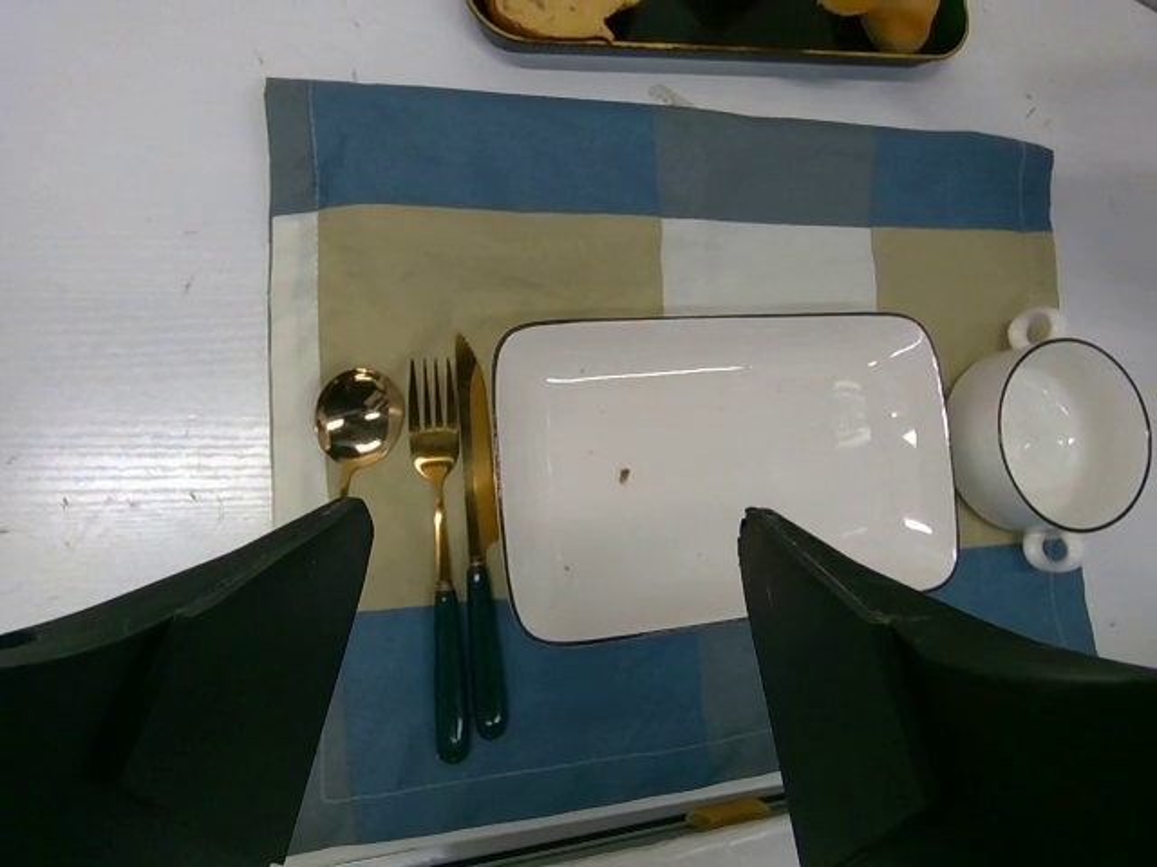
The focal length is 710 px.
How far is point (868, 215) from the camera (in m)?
0.42
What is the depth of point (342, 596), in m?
0.13
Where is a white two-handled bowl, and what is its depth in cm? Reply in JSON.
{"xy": [1069, 445], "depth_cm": 42.8}
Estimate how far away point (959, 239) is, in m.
0.43
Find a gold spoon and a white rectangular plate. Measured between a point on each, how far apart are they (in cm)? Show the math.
Gold spoon: pixel (358, 416), depth: about 32.8 cm
White rectangular plate: pixel (724, 470), depth: about 37.9 cm
Difference in the image plane: about 18.1 cm
Depth difference = 37.9 - 32.8 = 5.1 cm
Total distance = sqrt(difference in the image plane^2 + depth difference^2) = sqrt(18.1^2 + 5.1^2) = 18.8 cm
